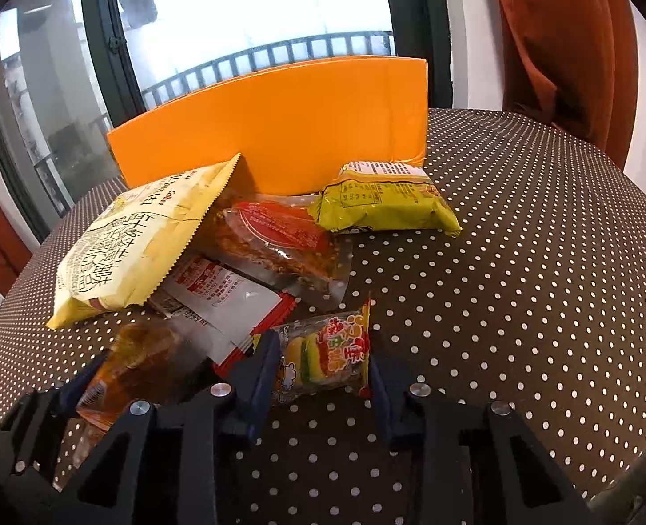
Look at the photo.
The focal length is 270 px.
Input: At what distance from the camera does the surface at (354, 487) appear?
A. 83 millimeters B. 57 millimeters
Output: A.
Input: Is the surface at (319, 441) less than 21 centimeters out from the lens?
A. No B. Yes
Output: B.
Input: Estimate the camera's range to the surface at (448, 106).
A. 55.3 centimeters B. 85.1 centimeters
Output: A.
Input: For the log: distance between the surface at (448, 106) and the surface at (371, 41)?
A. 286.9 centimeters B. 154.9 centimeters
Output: B.
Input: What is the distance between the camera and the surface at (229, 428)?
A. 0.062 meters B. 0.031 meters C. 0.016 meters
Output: A.
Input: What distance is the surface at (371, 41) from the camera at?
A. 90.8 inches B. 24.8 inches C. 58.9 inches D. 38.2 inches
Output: C.
